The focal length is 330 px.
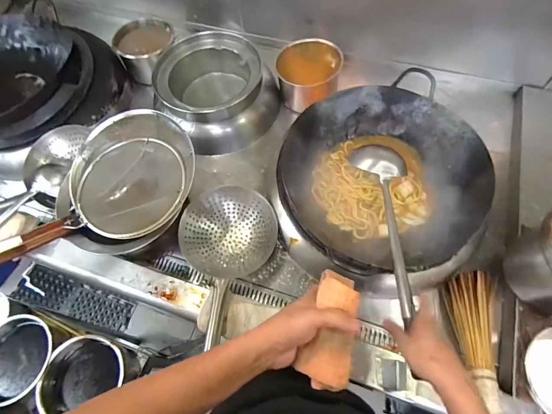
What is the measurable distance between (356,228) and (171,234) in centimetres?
42.6

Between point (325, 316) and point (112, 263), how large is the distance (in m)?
0.674

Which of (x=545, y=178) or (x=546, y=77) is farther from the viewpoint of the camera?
(x=546, y=77)

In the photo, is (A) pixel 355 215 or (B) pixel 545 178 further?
(B) pixel 545 178

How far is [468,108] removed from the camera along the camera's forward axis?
41.33 inches

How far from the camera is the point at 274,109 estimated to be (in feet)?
3.290

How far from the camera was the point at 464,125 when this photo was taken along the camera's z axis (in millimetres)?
741

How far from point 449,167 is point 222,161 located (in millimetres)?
611

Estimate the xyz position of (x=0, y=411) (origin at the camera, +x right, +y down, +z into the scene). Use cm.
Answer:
(-49.6, 36.8, 59.5)

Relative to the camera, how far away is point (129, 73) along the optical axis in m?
1.052

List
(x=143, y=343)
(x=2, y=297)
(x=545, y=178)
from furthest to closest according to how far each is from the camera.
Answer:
(x=143, y=343) > (x=545, y=178) > (x=2, y=297)

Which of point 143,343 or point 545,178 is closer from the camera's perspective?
point 545,178

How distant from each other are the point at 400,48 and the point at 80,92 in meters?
0.984

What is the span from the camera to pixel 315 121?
2.454 ft

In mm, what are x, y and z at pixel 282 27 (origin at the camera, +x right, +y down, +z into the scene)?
(22, -582, 1071)

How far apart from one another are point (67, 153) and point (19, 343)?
490mm

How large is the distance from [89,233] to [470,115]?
3.698 feet

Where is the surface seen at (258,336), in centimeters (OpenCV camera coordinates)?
(-2.1, 15.8, 40.2)

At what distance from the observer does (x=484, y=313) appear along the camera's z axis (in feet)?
2.213

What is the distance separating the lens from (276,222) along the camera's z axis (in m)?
0.797

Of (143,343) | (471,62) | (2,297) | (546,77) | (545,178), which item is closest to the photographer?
(2,297)

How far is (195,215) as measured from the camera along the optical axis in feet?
2.688

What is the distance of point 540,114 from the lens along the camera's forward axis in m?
0.914
